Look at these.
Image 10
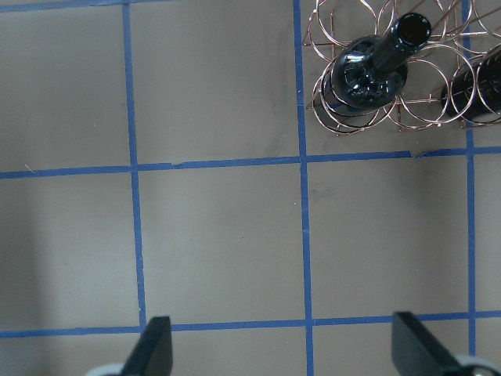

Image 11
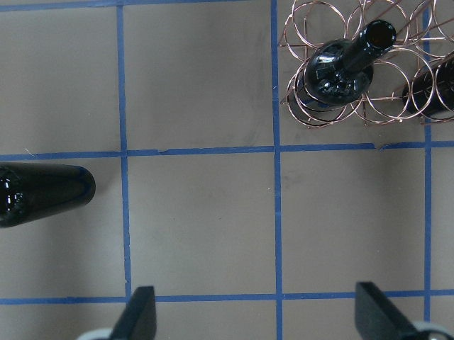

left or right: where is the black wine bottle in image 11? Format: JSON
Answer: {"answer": "left"}
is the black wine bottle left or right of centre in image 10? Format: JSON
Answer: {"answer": "right"}
